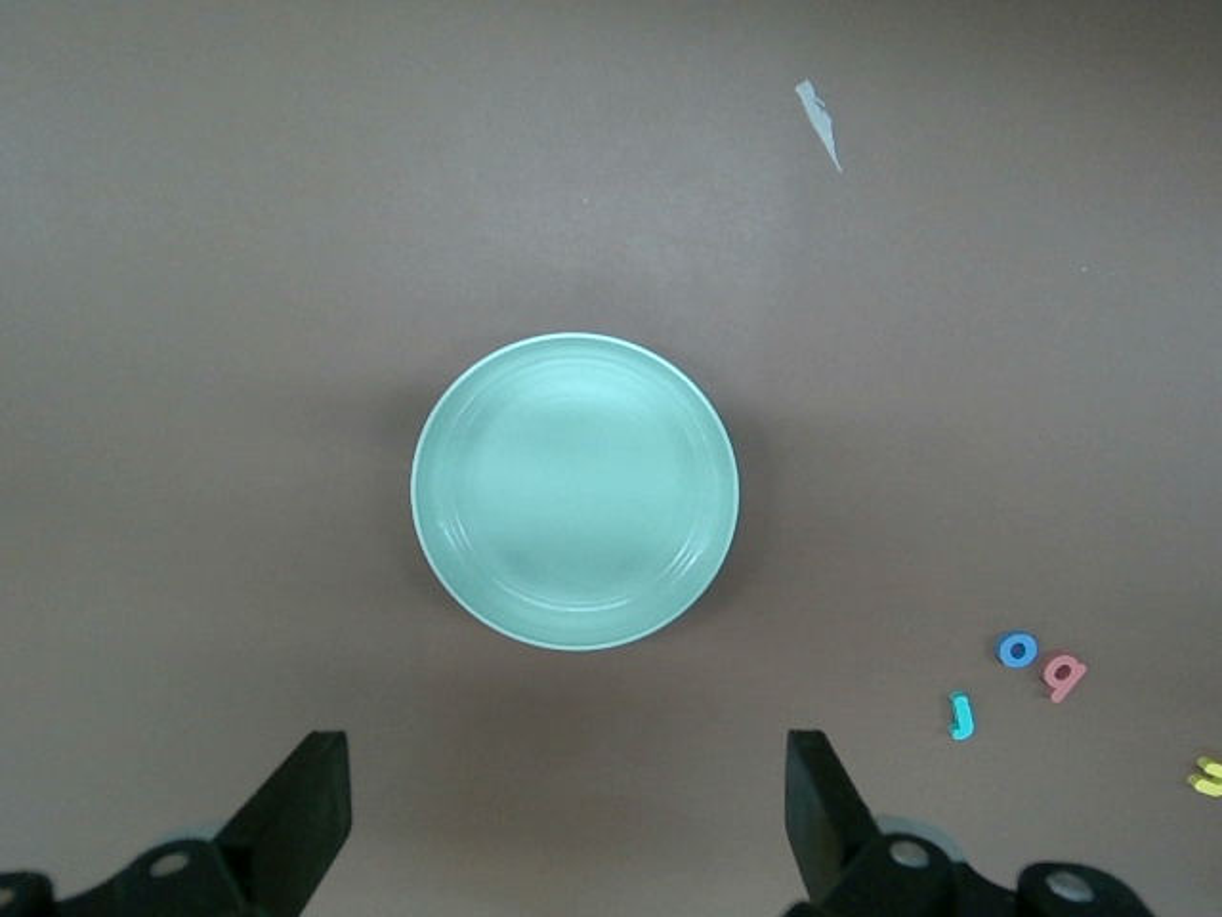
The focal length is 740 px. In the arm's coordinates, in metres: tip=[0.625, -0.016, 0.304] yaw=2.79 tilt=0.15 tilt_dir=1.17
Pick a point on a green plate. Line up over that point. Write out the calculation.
Green plate: pixel (575, 472)
Spot straight below the gripper: (604, 448)
Gap right in the picture ≈ -0.018 m
Gap up in the picture ≈ -0.015 m
Picture right, in the arm's axes = (cos(yaw), sin(yaw)) = (cos(2.79), sin(2.79)) = (-0.939, 0.344)
Picture up, in the arm's axes = (-sin(yaw), cos(yaw)) = (-0.344, -0.939)
Move = gap right · picture right + gap up · picture up = -0.018 · (-0.939, 0.344) + (-0.015) · (-0.344, -0.939) = (0.022, 0.008) m
New position = tip + move = (0.625, -0.016) + (0.022, 0.008) = (0.647, -0.008) m
Length of the move = √(0.022² + 0.008²) = 0.023 m
Already lined up (within 0.02 m)? 0.023 ≥ 0.02, so no
